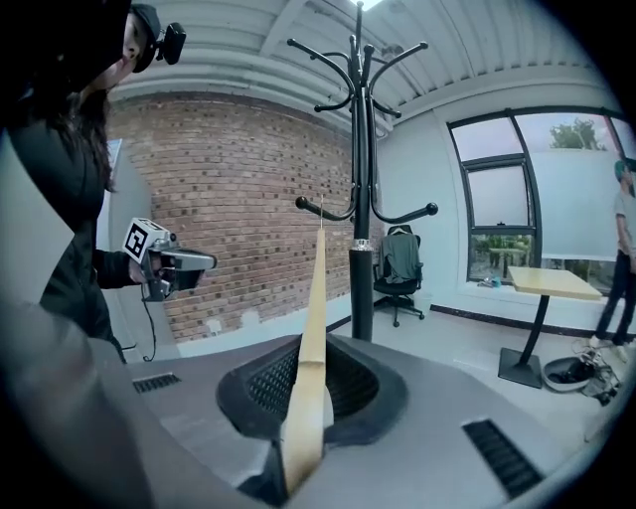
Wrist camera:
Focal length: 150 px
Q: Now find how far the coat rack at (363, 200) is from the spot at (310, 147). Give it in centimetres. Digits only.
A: 154
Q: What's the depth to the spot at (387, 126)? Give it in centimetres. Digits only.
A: 151
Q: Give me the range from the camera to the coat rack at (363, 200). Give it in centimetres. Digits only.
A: 29
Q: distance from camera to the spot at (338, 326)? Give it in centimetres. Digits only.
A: 172
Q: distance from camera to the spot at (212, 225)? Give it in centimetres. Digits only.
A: 97
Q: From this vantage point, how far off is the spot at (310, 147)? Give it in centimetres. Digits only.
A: 139
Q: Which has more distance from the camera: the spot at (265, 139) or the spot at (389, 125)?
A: spot at (389, 125)
